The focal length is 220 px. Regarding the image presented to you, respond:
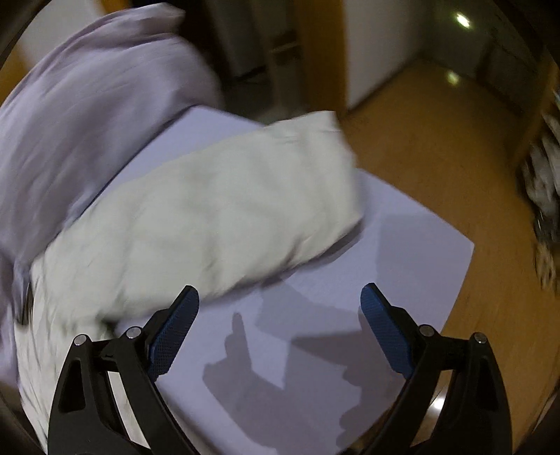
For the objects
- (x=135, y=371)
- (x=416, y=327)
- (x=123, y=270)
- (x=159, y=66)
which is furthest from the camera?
(x=159, y=66)

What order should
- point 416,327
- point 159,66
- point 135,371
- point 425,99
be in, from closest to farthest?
1. point 135,371
2. point 416,327
3. point 159,66
4. point 425,99

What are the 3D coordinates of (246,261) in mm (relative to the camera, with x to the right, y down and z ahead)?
(-23, 25, 157)

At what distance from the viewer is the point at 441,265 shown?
14.2cm

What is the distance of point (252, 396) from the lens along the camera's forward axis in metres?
0.128

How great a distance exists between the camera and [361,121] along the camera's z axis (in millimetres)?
1199

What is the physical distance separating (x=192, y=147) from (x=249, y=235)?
0.610 feet

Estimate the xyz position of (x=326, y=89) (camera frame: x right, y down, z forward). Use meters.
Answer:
(0.295, -0.844, 1.095)

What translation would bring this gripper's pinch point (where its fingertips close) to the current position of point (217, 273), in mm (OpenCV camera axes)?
(-47, -2, 27)

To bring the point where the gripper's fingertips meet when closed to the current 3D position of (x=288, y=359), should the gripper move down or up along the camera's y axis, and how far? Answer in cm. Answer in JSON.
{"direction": "down", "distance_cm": 6.1}

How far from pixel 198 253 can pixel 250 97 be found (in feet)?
5.687

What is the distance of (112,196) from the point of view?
23.2 centimetres

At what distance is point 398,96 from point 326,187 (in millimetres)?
1768

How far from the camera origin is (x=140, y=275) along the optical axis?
0.160m

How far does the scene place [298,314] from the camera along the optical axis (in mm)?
154

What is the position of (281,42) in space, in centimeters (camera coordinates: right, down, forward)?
(2.2, -103.6, 87.2)

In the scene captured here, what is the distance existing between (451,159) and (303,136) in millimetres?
1346

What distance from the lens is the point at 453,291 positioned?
13.0 centimetres

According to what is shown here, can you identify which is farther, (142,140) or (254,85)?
(254,85)

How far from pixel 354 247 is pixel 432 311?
0.088m

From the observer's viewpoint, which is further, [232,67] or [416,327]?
[232,67]

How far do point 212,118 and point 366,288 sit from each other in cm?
31.9

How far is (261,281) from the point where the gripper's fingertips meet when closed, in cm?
4.4

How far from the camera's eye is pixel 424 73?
55.94 inches

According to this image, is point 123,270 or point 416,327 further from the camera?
point 123,270

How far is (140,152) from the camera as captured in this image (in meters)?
0.305

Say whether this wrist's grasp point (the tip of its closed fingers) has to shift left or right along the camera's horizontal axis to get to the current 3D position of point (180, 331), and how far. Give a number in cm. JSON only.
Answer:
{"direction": "left", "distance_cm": 4.8}
